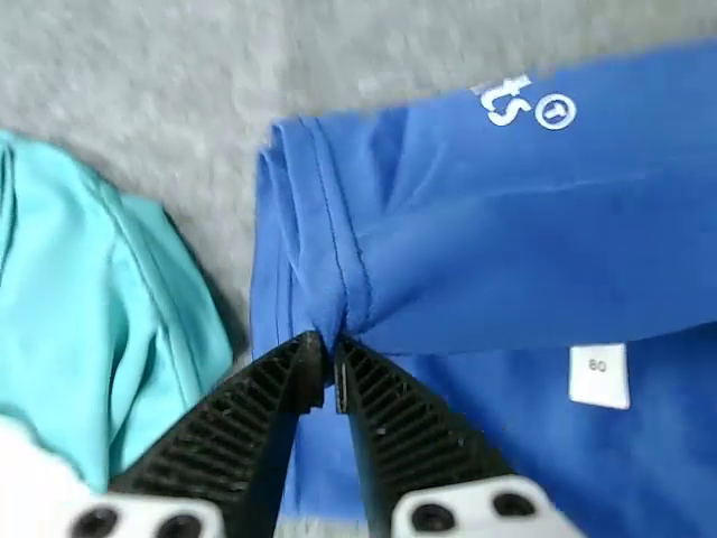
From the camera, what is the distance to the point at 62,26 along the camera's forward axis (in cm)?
24.2

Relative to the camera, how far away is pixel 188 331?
0.214 meters

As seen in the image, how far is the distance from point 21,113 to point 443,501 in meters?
0.267

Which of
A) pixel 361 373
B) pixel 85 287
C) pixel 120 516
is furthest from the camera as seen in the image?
pixel 85 287

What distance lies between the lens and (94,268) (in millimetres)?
220

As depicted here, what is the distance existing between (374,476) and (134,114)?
0.701 feet

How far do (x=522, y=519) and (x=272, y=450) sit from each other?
4.6 cm

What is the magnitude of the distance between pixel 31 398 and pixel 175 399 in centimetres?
6.8

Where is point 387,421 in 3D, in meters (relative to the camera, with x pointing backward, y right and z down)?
(-0.098, 0.008, 0.030)

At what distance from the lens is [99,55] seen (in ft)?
0.788

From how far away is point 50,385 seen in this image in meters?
0.223

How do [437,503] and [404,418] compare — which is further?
[404,418]

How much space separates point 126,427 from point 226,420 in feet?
0.495

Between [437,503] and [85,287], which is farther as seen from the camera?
[85,287]

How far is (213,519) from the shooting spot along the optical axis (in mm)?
72

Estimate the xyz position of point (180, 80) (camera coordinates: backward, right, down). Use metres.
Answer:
(-0.234, -0.075, -0.085)

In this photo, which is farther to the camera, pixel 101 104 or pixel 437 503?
pixel 101 104

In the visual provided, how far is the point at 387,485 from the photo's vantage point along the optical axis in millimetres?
83

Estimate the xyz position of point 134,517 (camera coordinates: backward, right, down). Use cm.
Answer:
(-7.2, -3.0, 3.5)

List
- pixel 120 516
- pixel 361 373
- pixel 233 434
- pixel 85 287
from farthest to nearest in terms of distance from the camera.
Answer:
pixel 85 287
pixel 361 373
pixel 233 434
pixel 120 516

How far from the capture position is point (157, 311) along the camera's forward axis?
8.18 inches

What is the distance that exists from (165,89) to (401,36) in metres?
0.110

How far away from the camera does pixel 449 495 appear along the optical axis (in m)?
0.076
